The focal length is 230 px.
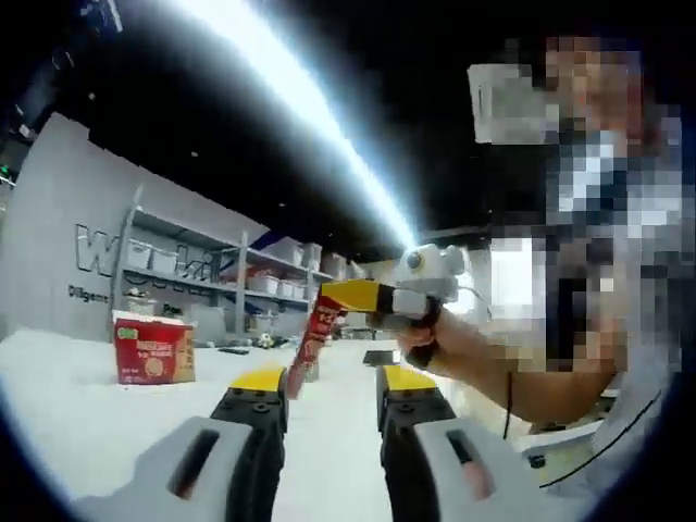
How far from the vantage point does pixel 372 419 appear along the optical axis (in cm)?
38.6

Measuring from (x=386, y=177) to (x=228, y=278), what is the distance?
2.606 m

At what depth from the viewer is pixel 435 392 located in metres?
0.079

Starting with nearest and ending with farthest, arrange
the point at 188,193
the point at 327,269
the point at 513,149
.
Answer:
the point at 513,149 → the point at 188,193 → the point at 327,269

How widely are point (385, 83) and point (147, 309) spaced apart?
2864mm

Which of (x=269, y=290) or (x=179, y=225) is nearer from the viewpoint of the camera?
(x=179, y=225)

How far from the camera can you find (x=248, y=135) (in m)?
1.966

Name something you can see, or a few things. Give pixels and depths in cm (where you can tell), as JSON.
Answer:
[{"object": "white table", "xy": [65, 402]}, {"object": "red coffee box", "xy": [152, 348], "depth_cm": 40.5}, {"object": "red coffee stick pouch", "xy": [309, 346], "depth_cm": 18.0}]

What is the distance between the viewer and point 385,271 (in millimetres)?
5518

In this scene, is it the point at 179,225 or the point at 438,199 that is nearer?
the point at 179,225

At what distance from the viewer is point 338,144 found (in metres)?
2.001

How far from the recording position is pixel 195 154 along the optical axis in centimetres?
203.9

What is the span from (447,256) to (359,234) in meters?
4.471

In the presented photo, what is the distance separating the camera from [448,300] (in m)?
0.256

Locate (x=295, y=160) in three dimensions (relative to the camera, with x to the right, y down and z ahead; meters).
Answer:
(-0.513, -1.200, 2.449)

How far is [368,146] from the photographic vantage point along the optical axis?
7.493 feet

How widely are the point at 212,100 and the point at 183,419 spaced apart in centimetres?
225.4

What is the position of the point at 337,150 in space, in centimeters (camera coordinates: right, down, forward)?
(-1.8, -125.2, 233.0)
